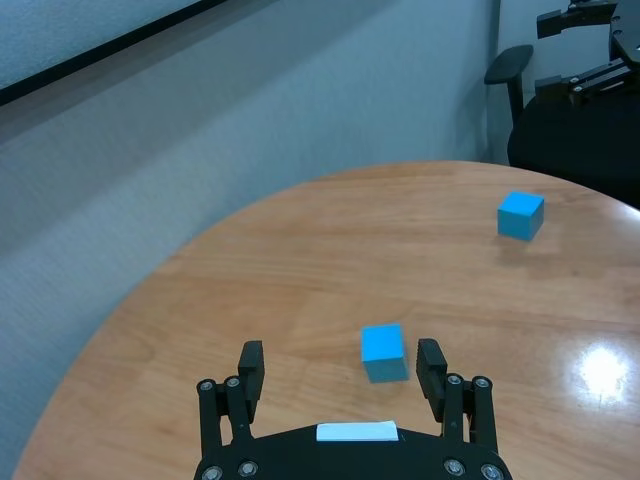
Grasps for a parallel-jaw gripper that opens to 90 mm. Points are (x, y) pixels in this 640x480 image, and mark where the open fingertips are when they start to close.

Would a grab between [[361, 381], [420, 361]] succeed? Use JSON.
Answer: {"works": true}

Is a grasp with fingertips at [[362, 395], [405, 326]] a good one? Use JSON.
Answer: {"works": true}

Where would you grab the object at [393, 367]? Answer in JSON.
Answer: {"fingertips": [[354, 362], [422, 356]]}

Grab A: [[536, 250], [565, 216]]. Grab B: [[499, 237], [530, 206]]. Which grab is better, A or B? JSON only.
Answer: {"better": "B", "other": "slips"}

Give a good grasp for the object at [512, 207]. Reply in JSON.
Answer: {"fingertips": [[487, 221], [548, 236]]}

